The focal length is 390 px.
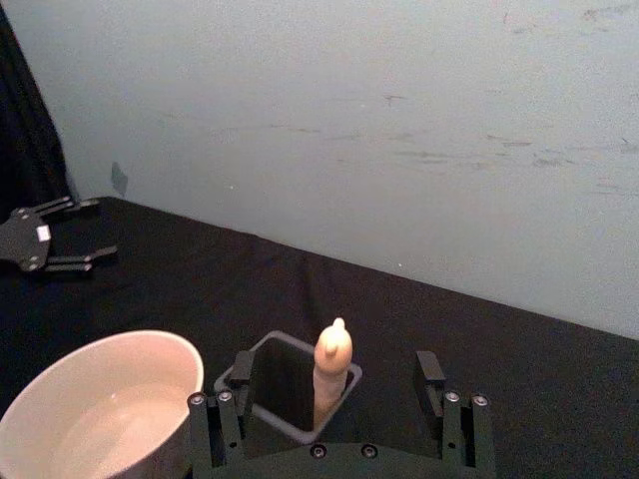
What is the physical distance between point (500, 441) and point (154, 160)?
0.67 m

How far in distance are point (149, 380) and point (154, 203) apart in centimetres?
51.5

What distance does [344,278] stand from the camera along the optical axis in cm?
50.1

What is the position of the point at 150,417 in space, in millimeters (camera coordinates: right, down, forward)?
(-138, 147, 322)

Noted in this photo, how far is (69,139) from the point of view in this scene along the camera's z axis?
0.86m

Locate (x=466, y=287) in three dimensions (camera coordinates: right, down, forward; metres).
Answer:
(0.177, 0.057, 0.464)

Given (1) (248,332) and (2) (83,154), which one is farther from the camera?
(2) (83,154)

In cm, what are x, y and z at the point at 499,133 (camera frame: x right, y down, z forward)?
(17.5, -10.2, 37.5)

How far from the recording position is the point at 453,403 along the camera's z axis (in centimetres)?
13.3

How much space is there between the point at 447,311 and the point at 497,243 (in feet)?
0.30

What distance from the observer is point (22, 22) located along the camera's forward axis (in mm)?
763

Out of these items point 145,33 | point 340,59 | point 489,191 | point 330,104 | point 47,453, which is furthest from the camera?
point 145,33

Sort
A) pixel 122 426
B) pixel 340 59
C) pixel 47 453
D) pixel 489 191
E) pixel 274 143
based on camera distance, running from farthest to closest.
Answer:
pixel 274 143
pixel 340 59
pixel 489 191
pixel 122 426
pixel 47 453

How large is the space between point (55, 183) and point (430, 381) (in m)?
1.02

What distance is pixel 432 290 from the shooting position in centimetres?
46.2

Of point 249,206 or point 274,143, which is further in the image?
point 249,206

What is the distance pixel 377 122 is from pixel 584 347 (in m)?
0.31

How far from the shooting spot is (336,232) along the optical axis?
0.54m

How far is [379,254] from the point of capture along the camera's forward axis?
0.52 metres

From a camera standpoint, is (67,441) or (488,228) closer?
(67,441)

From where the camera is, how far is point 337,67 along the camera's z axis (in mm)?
441

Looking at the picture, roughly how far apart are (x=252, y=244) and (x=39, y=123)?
623mm

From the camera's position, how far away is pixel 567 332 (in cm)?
38.3
